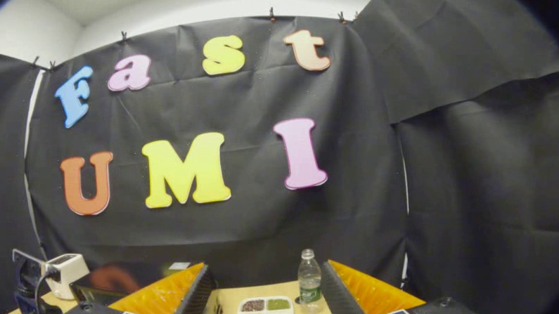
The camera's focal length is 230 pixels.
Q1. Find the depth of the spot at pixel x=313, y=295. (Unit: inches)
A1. 19.5 inches

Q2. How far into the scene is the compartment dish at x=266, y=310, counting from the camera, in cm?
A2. 52.8 centimetres

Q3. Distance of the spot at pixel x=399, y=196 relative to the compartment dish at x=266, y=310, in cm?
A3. 76.0 centimetres

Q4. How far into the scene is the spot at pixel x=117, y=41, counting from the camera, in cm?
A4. 87.6 centimetres

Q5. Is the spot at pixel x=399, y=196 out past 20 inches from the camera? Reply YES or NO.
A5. YES

